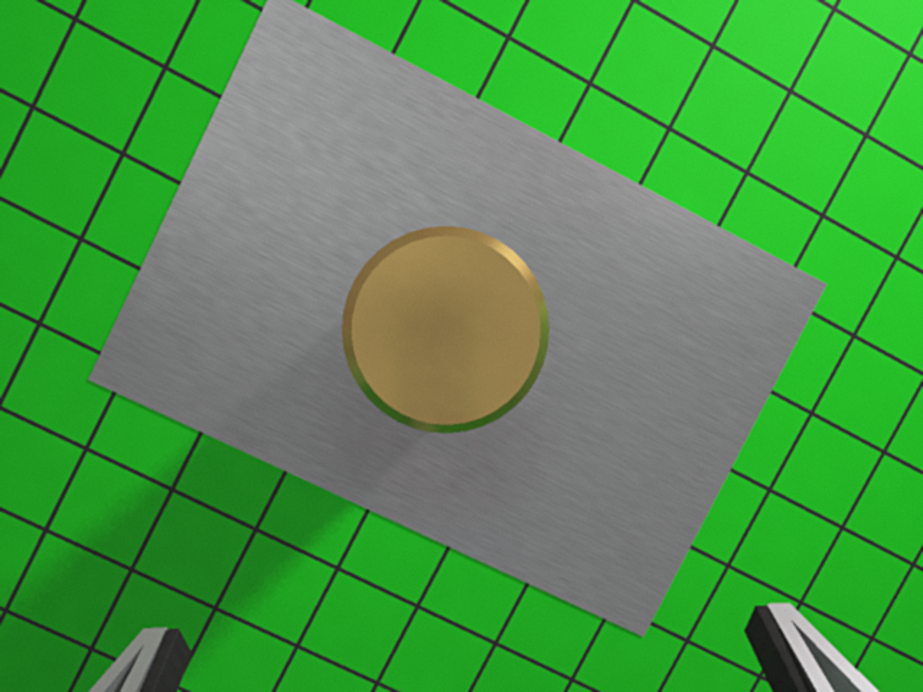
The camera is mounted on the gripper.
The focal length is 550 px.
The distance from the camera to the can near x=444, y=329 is 19 cm.
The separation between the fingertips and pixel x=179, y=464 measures 25 cm.
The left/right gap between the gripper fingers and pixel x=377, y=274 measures 3 cm left.
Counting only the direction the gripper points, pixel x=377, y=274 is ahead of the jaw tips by 11 cm.
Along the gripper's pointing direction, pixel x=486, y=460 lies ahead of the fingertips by 16 cm.
